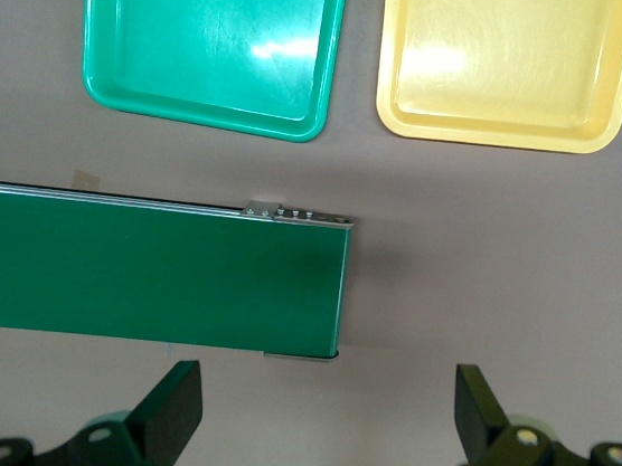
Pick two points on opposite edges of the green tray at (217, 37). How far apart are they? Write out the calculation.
Physical size ≈ 25.4 cm
Edge pixels: (85, 38), (337, 45)
Size in pixels = √((337 − 85)² + (45 − 38)²) = 252 px
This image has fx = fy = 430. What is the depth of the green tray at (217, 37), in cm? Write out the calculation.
Depth = focal length × physical size / size in pixels = 430 × 25.4 / 252 = 43.3 cm
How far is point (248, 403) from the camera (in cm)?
57.2
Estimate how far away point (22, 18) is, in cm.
44.9
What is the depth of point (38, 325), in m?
0.460
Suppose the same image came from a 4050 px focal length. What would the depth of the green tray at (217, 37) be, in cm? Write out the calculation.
Depth = focal length × physical size / size in pixels = 4050 × 25.4 / 252 = 408.2 cm
